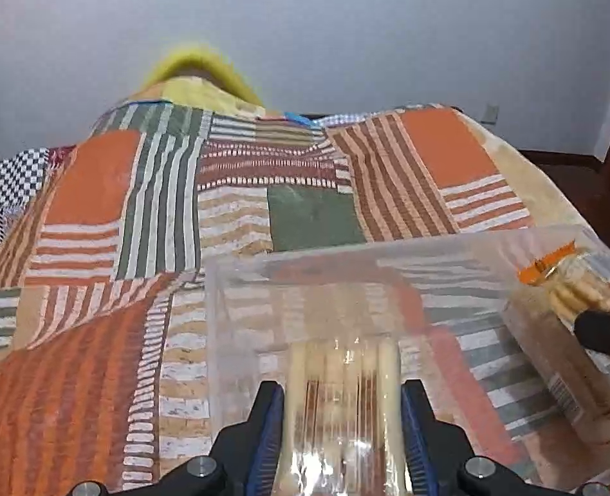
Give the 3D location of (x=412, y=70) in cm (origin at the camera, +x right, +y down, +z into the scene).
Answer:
(39.8, -70.4, 139.9)

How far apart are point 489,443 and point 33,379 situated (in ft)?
0.983

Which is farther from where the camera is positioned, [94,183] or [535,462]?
[94,183]

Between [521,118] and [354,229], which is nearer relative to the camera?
[354,229]

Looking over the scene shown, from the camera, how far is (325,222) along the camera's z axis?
0.447 meters

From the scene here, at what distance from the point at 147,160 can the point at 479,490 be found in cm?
55.0

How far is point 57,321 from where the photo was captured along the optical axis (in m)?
0.350

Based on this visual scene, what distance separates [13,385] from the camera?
223 millimetres

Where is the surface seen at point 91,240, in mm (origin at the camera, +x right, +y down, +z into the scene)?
(-260, -15, 430)

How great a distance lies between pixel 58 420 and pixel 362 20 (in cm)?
144.0

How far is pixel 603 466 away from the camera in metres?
0.153

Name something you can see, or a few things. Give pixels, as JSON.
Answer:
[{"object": "clear-wrapped biscuit pack", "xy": [340, 423]}, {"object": "clear bin", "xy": [240, 286]}]

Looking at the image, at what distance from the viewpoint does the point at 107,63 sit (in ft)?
3.788

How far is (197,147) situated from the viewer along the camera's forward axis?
534 millimetres

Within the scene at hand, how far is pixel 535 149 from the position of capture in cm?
172.6

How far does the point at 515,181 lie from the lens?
1.573 feet

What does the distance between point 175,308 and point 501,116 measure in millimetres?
1767

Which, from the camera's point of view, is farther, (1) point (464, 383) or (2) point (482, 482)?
(1) point (464, 383)
